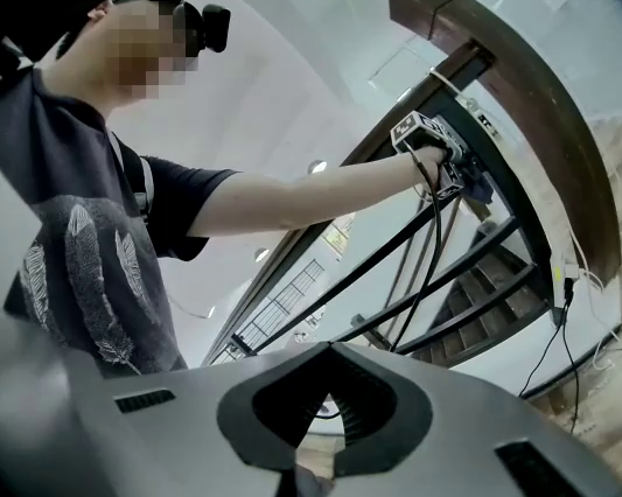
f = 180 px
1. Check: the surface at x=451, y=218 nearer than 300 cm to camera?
Yes.
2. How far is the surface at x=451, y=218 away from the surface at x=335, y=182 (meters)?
About 1.786 m.
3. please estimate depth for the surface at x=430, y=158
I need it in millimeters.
About 254 mm.
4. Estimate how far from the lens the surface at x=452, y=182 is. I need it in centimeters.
About 24.2 cm.
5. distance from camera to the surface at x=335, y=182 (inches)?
About 10.8 in.
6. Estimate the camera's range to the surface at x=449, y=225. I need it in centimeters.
About 145.1 cm.
